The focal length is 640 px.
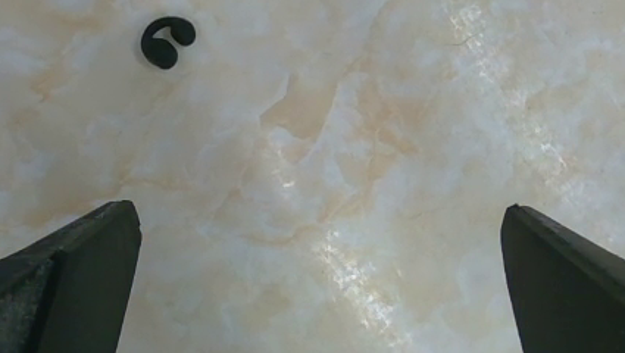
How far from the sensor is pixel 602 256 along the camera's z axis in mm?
110

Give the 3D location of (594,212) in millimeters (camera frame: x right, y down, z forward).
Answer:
(151, 19, 340)

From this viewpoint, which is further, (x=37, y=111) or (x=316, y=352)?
(x=316, y=352)

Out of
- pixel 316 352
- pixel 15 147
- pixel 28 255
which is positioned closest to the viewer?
pixel 28 255

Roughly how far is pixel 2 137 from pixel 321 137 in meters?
0.154

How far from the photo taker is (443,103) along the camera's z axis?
327mm

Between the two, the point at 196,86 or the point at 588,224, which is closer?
the point at 196,86

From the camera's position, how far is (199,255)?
0.318 meters

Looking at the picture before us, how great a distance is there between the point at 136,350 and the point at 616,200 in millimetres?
262

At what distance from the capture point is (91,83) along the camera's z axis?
307 millimetres

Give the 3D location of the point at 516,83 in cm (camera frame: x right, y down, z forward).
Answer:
(10.7, -4.9, 33.1)

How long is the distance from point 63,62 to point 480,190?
0.218 metres

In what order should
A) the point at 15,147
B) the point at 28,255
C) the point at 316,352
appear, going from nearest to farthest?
the point at 28,255, the point at 15,147, the point at 316,352

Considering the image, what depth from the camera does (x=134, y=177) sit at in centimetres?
31.2

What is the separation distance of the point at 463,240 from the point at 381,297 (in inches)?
2.05

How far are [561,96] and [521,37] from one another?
38 mm

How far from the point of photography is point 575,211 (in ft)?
1.111

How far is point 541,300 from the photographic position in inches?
4.86

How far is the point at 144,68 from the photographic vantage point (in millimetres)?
309

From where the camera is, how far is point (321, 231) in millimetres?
324

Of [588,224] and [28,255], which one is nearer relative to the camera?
[28,255]

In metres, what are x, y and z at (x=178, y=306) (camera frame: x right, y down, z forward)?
(-0.066, 0.064, 0.318)

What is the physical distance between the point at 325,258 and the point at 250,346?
0.058 metres
